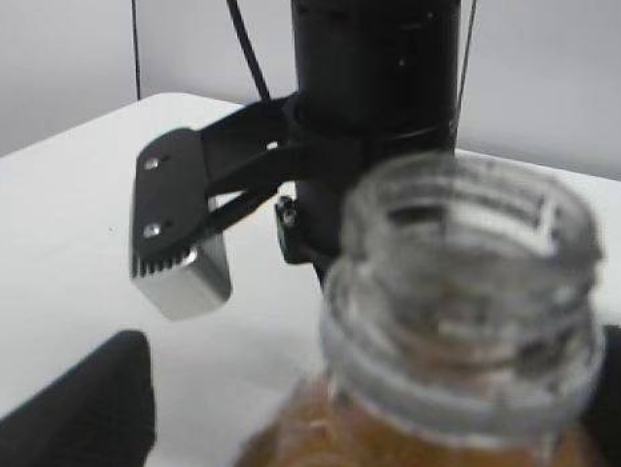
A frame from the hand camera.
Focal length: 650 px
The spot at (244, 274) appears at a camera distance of 14.6 inches.
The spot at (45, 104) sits 23.9 inches from the camera.
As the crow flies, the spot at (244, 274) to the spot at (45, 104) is 13.4 inches.
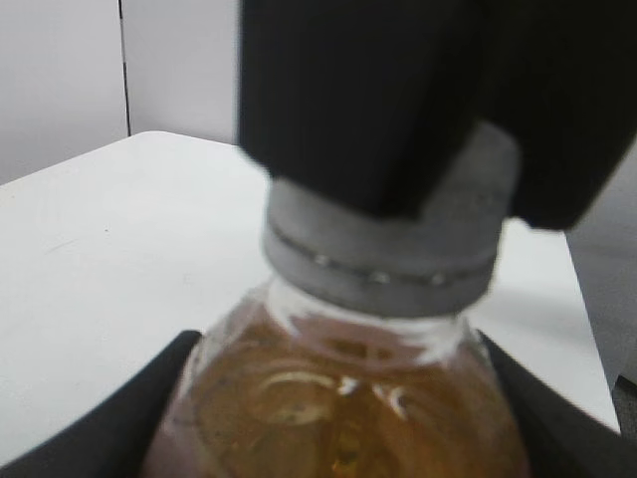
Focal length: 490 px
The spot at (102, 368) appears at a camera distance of 10.2 inches.
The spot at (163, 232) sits 15.3 inches from the camera.
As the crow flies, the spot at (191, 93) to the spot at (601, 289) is 20.4 inches.
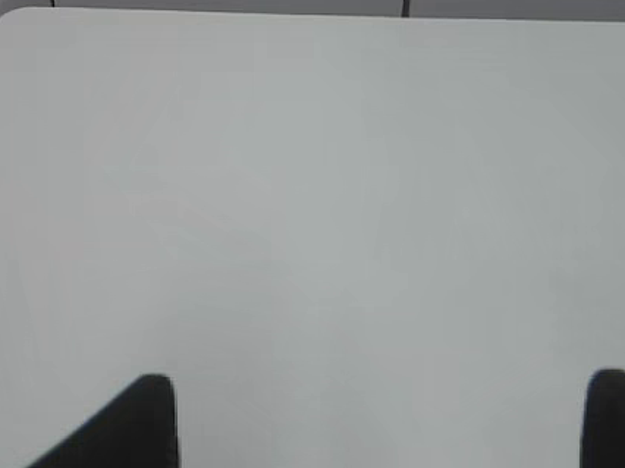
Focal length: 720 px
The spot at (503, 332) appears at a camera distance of 15.7 inches.
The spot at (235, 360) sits 15.2 inches from the camera.
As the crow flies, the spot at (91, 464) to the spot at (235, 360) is 11.7 inches.
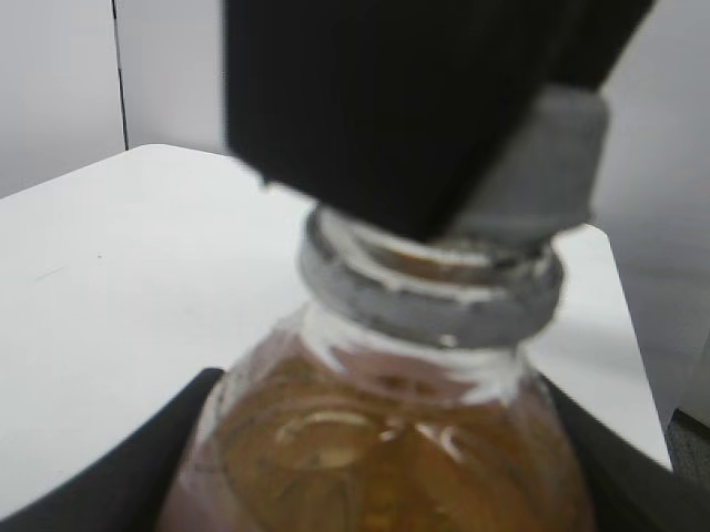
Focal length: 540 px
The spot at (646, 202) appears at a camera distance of 20.0 inches.
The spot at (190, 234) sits 16.6 inches from the camera.
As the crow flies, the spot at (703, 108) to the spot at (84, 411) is 20.0 inches.
